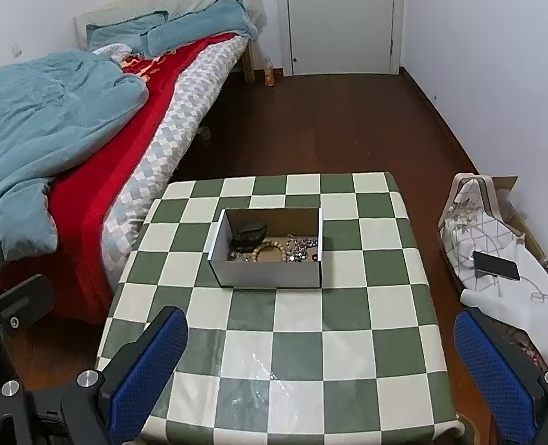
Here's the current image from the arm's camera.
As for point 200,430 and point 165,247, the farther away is point 165,247.
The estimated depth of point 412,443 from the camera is 33.6 cm.
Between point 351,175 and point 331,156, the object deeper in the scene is point 331,156.
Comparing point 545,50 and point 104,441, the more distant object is point 545,50.
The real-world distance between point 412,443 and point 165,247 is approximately 56.6 cm.
